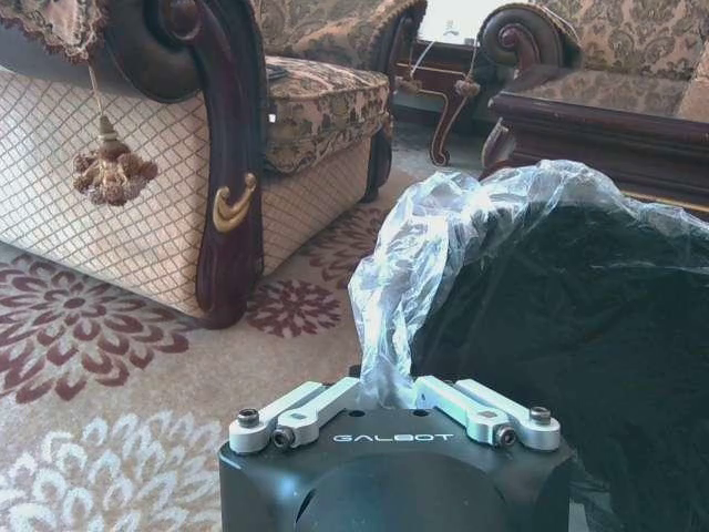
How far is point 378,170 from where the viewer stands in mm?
1487

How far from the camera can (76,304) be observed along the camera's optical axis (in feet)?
3.029

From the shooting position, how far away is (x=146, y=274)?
0.805 metres

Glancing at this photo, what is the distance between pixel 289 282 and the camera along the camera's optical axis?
108.2 centimetres

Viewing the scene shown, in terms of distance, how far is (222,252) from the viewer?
31.29 inches

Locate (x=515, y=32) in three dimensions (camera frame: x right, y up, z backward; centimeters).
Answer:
(58.7, 88.1, -159.3)

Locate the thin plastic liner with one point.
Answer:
(442, 254)

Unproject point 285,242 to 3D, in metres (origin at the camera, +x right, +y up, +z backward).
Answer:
(-0.168, 0.071, -1.039)

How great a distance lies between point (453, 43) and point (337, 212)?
0.988m

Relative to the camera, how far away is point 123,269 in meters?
0.826

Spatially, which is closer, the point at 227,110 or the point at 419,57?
the point at 227,110

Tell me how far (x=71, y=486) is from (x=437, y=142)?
5.975 ft

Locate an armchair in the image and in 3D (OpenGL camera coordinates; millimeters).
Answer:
(166,188), at (-326, 143, -749)

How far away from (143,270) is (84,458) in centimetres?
32.6

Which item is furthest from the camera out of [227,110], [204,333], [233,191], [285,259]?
[285,259]

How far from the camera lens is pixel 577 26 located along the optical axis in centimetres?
196.5

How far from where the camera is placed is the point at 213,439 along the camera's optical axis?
67.5cm

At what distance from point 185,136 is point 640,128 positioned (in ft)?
2.125

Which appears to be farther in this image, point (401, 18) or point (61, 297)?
point (401, 18)
